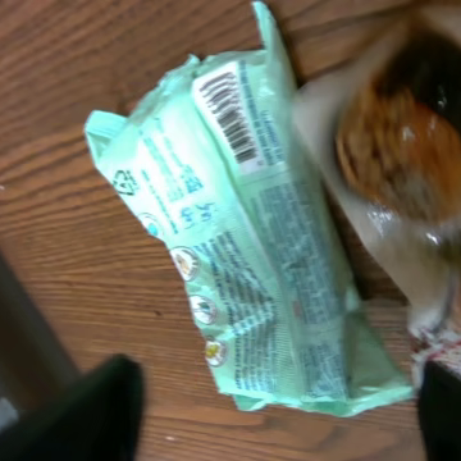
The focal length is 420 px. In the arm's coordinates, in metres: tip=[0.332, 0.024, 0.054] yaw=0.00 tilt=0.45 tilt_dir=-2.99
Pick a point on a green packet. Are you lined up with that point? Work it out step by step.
Green packet: at (201, 160)
Spot straight below the gripper: (332, 284)
Error right in the picture ≈ -0.043 m
Error up in the picture ≈ 0.033 m
Picture right, in the arm's axes = (cos(yaw), sin(yaw)) = (cos(0.00), sin(0.00)) = (1.000, 0.000)
Picture up, in the arm's axes = (-sin(yaw), cos(yaw)) = (0.000, 1.000)
Move = error right · picture right + error up · picture up = -0.043 · (1.000, 0.000) + 0.033 · (0.000, 1.000) = (-0.043, 0.033) m
Target = tip + move = (0.332, 0.024) + (-0.043, 0.033) = (0.289, 0.057) m
Distance to move = √((-0.043)² + 0.033²) = 0.054 m
Lined up (within 0.02 m)? 0.054 ≥ 0.02, so no
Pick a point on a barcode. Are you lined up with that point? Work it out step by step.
Barcode: at (220, 95)
Spot straight below the gripper: (332, 284)
Error right in the picture ≈ -0.036 m
Error up in the picture ≈ 0.052 m
Picture right, in the arm's axes = (cos(yaw), sin(yaw)) = (cos(0.00), sin(0.00)) = (1.000, 0.000)
Picture up, in the arm's axes = (-sin(yaw), cos(yaw)) = (0.000, 1.000)
Move = error right · picture right + error up · picture up = -0.036 · (1.000, 0.000) + 0.052 · (0.000, 1.000) = (-0.036, 0.052) m
Target = tip + move = (0.332, 0.024) + (-0.036, 0.052) = (0.296, 0.076) m
Distance to move = √((-0.036)² + 0.052²) = 0.063 m
Lined up (within 0.02 m)? 0.063 ≥ 0.02, so no
